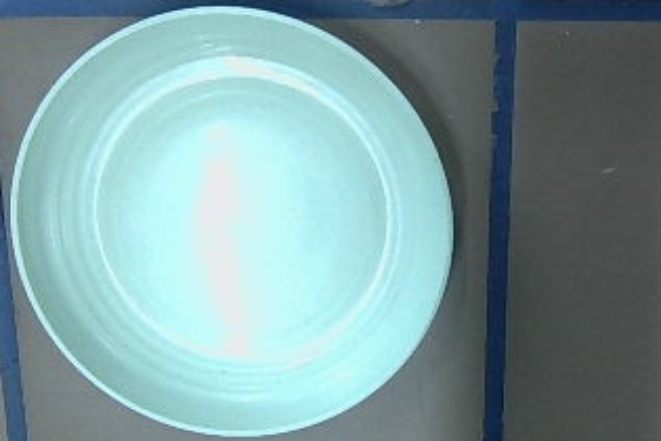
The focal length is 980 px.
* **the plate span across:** 20 centimeters.
